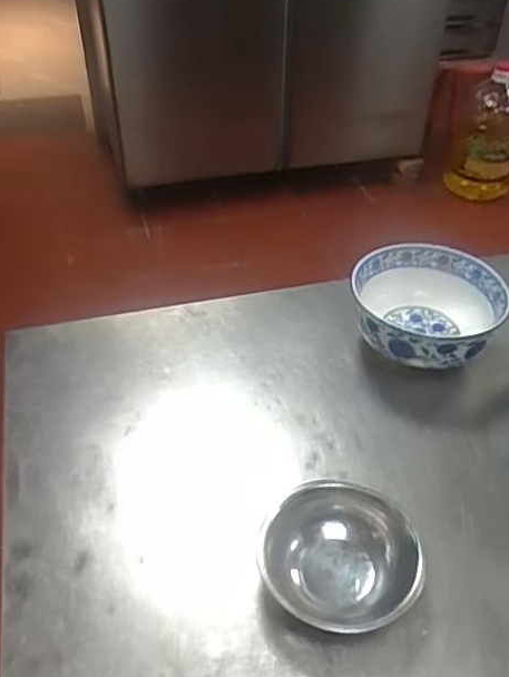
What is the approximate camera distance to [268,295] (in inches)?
32.47

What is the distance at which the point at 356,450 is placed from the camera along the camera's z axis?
0.63 metres

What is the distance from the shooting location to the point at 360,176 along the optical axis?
2370 mm

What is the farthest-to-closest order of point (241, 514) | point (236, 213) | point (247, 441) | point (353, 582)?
point (236, 213) → point (247, 441) → point (241, 514) → point (353, 582)

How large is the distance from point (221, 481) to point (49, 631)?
18.7cm

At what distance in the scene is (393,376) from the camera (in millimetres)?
710

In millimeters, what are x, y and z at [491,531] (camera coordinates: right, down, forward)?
(211, 172, 568)

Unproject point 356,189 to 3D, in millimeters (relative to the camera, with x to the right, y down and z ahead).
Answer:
(376, -544, 2377)

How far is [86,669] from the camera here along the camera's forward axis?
478 millimetres

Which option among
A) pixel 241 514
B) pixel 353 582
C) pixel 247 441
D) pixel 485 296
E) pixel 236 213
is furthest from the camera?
pixel 236 213

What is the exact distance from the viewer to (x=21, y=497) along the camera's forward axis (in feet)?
1.96

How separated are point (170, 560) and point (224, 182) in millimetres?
1882

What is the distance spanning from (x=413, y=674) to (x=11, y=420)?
1.445ft

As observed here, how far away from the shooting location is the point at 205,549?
0.56 metres

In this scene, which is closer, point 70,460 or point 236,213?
point 70,460

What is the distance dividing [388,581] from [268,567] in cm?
9.4

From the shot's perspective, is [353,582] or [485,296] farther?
[485,296]

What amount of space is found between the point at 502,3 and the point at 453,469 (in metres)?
2.22

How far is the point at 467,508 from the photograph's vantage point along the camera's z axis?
585 millimetres

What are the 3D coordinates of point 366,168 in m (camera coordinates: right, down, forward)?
(0.410, -0.617, 2.358)

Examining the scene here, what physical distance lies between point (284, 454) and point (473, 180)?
6.592ft

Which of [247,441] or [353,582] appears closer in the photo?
[353,582]

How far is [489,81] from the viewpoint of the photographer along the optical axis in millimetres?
2106
